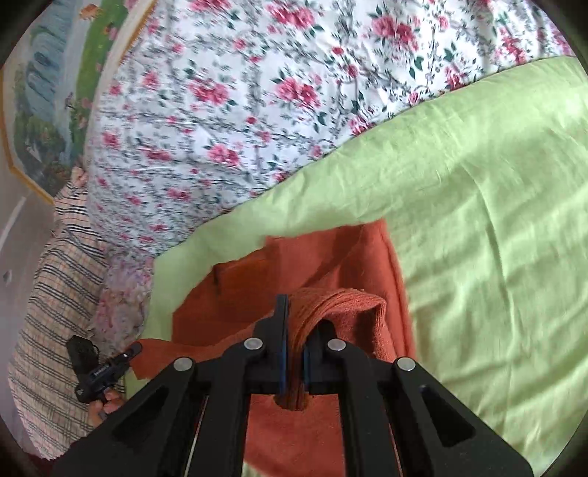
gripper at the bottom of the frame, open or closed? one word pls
Closed
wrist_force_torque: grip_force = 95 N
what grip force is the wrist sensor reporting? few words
95 N grip force
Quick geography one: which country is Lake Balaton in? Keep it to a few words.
Hungary
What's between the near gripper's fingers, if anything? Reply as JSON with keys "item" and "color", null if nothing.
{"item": "cloth", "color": "rust red"}
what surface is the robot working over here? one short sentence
It's working over a bed with a pale green sheet.
What's the distance from my viewpoint to the floral quilt at [258, 91]? [cm] Tell me briefly.
I'd say 24 cm.
